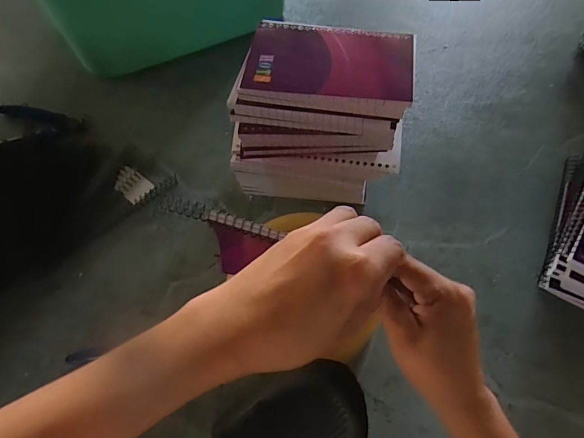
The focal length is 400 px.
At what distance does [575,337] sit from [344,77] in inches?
11.84

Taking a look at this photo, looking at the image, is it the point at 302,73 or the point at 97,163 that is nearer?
the point at 302,73

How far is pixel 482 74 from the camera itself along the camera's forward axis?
0.516 metres

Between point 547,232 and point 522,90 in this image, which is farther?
point 522,90

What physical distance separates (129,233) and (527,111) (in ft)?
1.586

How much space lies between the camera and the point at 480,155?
0.454m

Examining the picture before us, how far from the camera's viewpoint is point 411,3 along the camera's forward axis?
1.926 feet

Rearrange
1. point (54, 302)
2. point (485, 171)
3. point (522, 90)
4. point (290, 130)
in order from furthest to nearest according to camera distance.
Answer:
point (522, 90) → point (485, 171) → point (54, 302) → point (290, 130)

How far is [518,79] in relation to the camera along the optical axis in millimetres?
507

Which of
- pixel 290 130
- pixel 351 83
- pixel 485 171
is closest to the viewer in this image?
pixel 351 83

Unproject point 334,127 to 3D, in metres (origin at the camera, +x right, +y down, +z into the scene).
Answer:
(0.034, -0.075, 0.323)

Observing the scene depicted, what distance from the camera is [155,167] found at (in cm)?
45.8

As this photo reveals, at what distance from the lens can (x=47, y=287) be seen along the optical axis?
38.3 cm

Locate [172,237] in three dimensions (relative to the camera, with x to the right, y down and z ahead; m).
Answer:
(-0.124, 0.020, 0.414)

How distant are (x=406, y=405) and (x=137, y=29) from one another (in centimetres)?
51.2

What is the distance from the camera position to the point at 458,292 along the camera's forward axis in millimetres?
246

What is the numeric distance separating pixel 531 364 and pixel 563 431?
0.051m

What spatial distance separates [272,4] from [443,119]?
293 mm

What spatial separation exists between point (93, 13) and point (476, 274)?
1.631 feet

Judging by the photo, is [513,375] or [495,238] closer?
[513,375]

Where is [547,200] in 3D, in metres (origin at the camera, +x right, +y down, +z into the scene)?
(0.264, -0.019, 0.410)

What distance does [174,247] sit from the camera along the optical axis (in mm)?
410

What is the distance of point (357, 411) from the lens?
10.61 inches
